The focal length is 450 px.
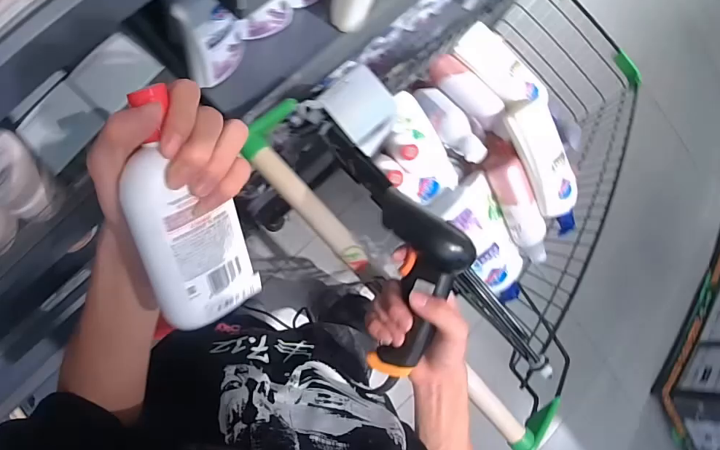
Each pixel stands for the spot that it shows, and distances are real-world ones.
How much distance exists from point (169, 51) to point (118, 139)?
49.0cm

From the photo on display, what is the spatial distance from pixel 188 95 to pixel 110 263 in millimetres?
132

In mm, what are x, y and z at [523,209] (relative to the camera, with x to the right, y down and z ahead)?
(298, -21, 772)

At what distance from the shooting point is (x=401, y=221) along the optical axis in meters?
0.389

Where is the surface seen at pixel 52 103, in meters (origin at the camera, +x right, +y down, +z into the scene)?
(-0.278, -0.109, 0.328)

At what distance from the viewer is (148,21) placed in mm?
588

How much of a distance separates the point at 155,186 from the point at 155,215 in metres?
0.016

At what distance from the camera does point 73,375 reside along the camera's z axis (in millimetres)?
289

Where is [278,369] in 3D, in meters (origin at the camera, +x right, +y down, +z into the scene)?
(-0.071, 0.137, 0.403)

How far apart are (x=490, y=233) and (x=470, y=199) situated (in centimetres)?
7.2

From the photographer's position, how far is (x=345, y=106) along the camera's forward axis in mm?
504

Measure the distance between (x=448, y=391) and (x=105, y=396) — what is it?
307mm

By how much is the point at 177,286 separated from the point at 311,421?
0.168m

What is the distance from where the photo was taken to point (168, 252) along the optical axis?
237mm

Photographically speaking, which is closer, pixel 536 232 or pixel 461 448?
pixel 461 448

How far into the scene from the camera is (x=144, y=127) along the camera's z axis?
210mm

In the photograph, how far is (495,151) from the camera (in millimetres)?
827

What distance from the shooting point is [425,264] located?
0.389 m

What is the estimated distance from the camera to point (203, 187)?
0.242 m
